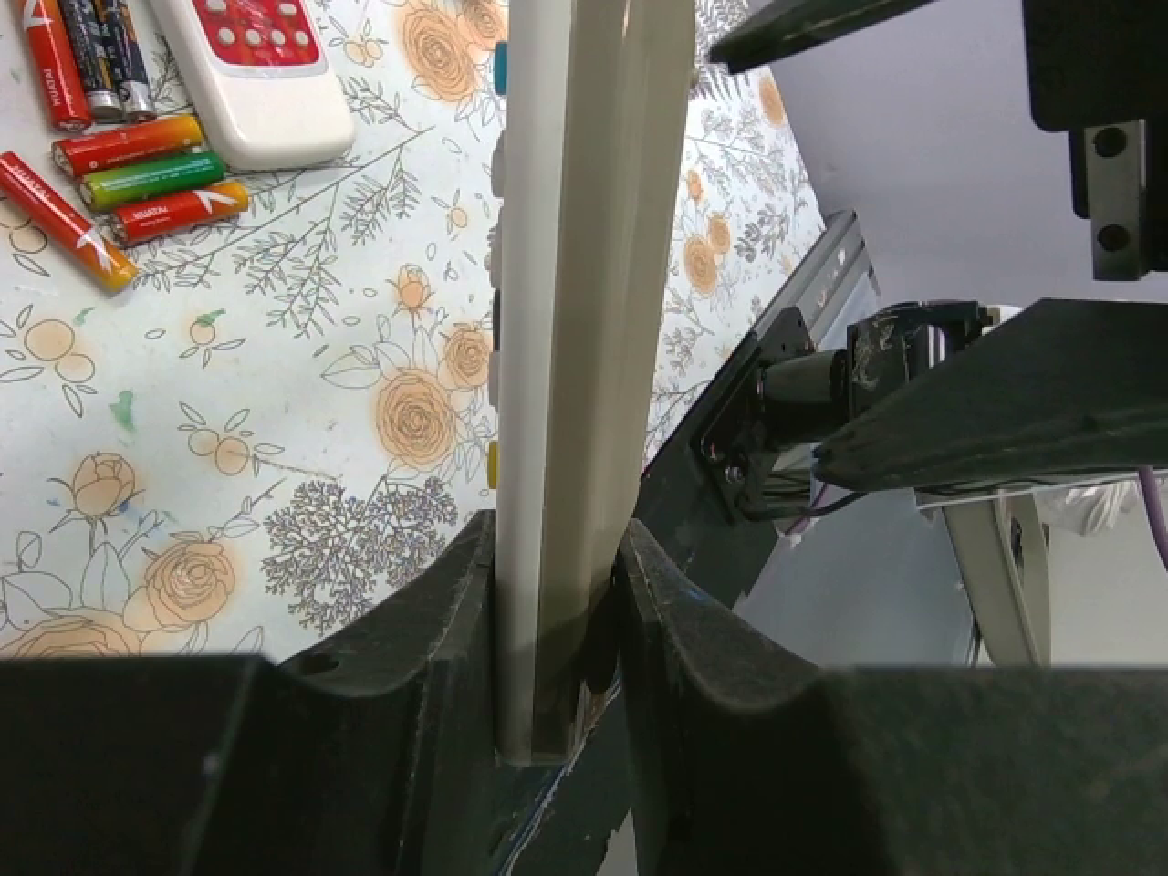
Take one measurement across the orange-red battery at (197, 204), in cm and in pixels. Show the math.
Actual size: about 4.4 cm
Opposite edges: (111, 229), (244, 191)
Apparent size = sqrt((244 - 111)^2 + (229 - 191)^2) = 138 px
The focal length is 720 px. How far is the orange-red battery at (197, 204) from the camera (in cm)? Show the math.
Distance from the camera = focal length * actual size / apparent size = 720 * 4.4 / 138 = 23.0 cm
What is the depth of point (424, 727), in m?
0.06
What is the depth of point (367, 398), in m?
0.28
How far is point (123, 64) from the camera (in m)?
0.22
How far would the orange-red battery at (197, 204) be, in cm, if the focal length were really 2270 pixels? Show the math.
Distance from the camera = focal length * actual size / apparent size = 2270 * 4.4 / 138 = 72.4 cm
